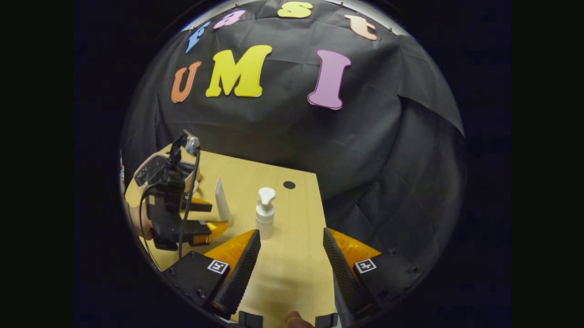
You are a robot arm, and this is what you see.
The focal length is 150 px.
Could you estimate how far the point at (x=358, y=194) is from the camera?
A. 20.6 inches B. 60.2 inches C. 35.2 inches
C
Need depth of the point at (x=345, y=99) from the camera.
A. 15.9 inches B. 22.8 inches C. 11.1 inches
B
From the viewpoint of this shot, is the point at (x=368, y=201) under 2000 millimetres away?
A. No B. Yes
B
